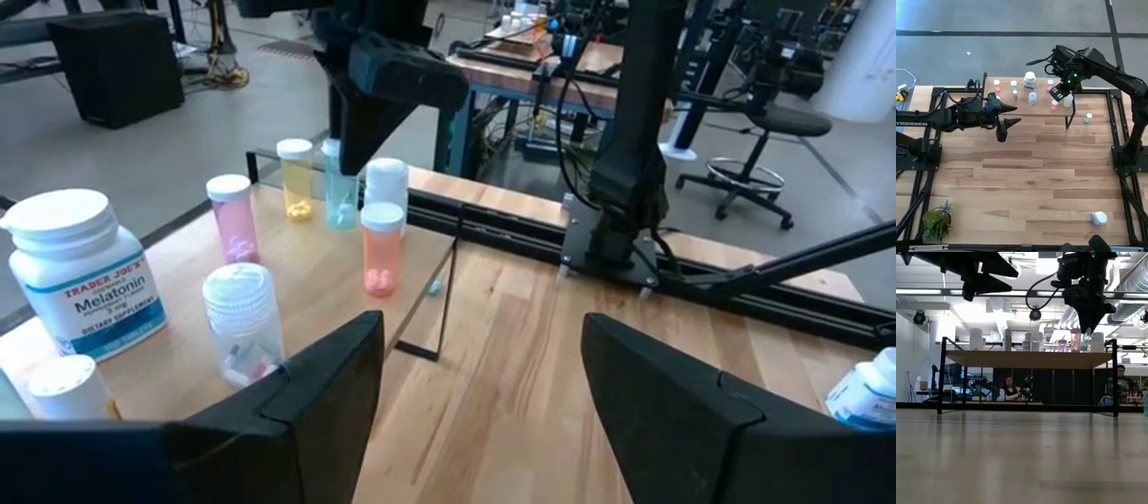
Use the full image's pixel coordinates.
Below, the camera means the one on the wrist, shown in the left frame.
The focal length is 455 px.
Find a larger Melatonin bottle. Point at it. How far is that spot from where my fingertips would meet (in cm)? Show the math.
Where the fingertips would meet: at (493, 334), depth ≈ 11.0 cm
Larger Melatonin bottle: at (77, 282), depth ≈ 21.5 cm
Ahead = object depth − fingertip depth = 21.5 − 11.0 = 10.5 cm
Right of the fingertips ≈ -18.9 cm
Down from the fingertips ≈ -0.7 cm
Total distance = √(ahead² + right² + down²) = √(10.5² + (-18.9)² + (-0.7)²) = 21.6 cm
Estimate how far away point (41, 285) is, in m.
0.208
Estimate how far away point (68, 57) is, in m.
2.532
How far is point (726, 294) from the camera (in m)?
0.567
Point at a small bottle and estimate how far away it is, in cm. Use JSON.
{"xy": [339, 200], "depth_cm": 32.7}
